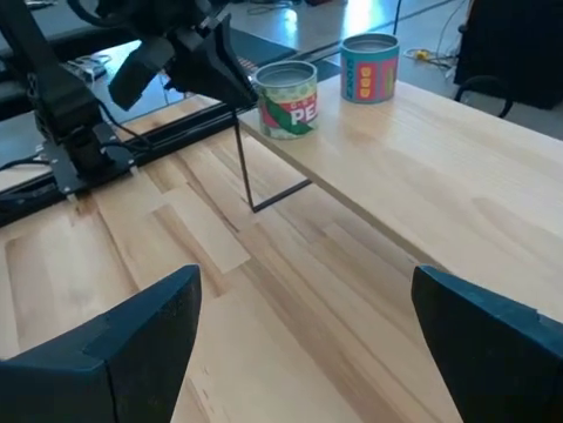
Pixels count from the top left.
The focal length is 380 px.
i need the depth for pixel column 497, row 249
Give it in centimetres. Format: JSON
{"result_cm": 26.5}
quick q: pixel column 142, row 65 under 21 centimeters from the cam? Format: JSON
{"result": false}
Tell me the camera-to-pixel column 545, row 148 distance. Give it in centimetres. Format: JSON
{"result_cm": 34.1}
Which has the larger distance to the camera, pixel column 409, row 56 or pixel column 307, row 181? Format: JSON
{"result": "pixel column 409, row 56"}
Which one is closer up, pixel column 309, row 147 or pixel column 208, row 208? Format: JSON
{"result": "pixel column 309, row 147"}
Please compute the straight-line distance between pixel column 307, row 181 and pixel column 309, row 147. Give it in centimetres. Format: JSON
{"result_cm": 20.4}
